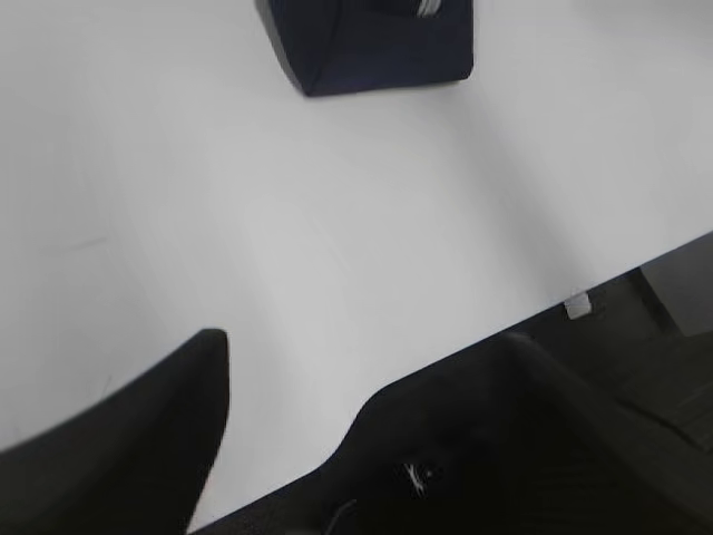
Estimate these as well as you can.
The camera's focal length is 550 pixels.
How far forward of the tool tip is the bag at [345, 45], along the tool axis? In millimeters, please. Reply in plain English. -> Along the gripper's pointing direction, the bag at [345, 45] lies ahead of the fingertips by 284mm.
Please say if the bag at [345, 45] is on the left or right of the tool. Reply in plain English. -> The bag at [345, 45] is positioned to the gripper's left.
